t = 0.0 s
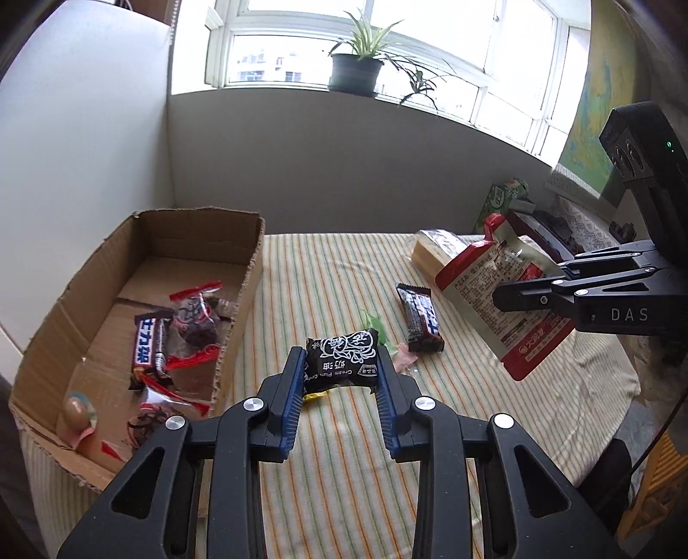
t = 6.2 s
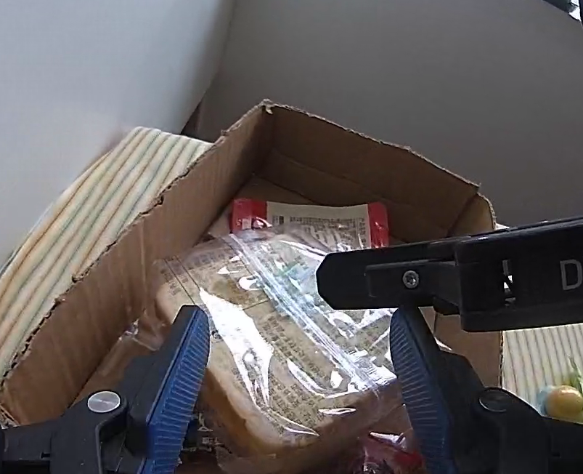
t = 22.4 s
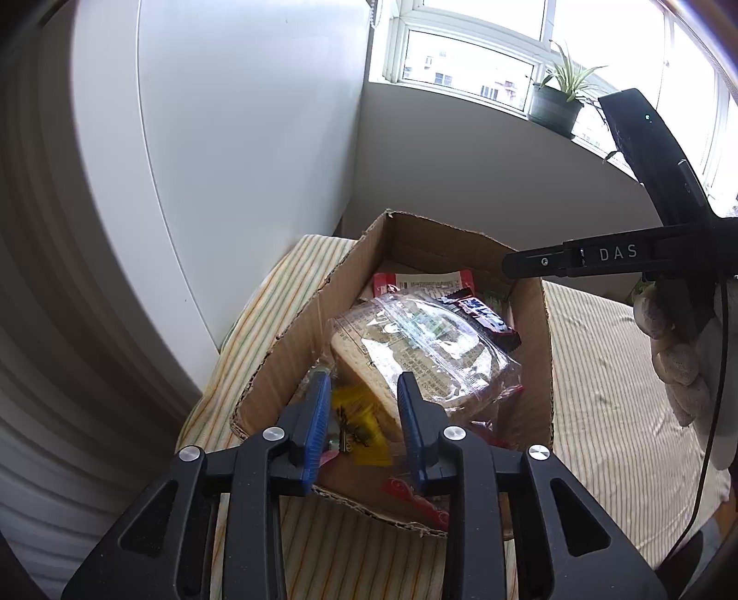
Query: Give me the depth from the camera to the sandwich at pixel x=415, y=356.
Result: Around 6.5 inches.
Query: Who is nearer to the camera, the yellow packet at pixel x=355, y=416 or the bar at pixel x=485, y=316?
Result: The yellow packet is in front.
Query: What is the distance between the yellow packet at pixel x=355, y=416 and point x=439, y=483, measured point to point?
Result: Roughly 4.0 inches in a straight line.
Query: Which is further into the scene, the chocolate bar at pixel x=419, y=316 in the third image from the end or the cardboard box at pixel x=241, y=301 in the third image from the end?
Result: The chocolate bar, by depth.
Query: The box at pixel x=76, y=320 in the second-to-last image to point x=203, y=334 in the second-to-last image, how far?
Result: Looks like 2.9 inches.
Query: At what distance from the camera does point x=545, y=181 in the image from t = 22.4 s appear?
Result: 23.0 inches.
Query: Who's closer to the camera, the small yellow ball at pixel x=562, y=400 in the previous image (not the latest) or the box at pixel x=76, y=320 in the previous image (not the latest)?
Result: The box is closer to the camera.
